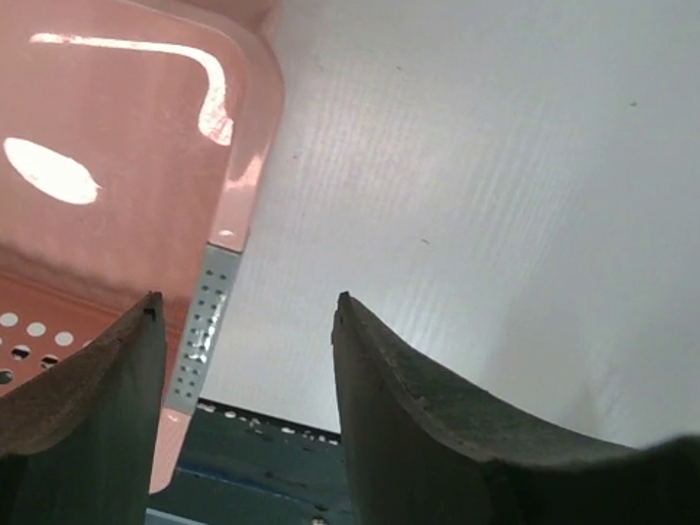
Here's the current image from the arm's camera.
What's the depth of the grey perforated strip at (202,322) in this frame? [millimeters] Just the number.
200
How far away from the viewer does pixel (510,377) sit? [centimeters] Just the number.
31.6
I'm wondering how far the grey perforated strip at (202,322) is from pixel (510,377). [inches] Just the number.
6.8
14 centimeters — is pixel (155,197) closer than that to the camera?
no
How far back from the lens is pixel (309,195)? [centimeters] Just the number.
26.2
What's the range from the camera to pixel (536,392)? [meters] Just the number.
0.320
